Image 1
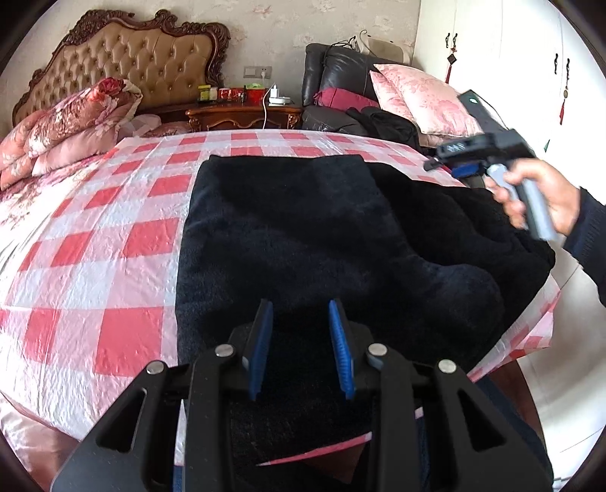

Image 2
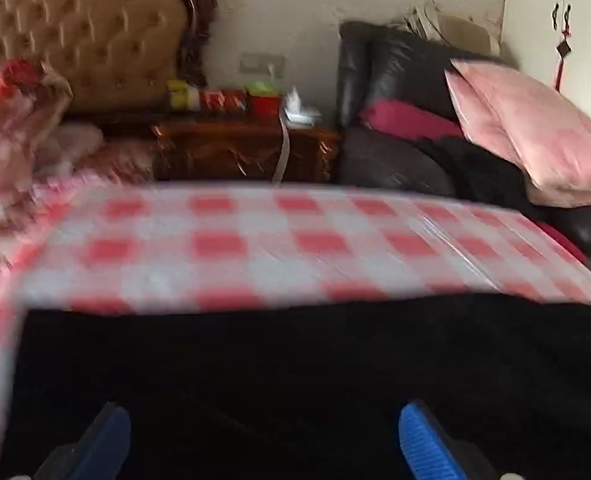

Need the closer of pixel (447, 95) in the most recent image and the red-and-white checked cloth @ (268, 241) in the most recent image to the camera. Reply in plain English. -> Pretty sure it's the red-and-white checked cloth @ (268, 241) in the most recent image.
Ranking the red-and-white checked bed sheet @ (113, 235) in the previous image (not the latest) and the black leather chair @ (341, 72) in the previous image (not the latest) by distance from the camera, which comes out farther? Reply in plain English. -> That's the black leather chair.
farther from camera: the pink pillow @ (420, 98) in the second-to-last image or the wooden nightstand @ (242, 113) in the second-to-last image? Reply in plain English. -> The wooden nightstand is further away.
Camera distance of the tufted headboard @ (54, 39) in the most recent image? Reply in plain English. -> About 112.4 centimetres from the camera.
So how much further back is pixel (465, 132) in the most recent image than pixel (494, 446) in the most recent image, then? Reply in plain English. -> Something like 90.1 centimetres.
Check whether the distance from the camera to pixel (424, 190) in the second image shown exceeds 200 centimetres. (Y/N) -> N
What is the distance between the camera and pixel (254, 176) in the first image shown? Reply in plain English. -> About 21.9 centimetres.
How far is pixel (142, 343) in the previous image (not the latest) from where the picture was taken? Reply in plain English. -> Depth: 12.2 centimetres.
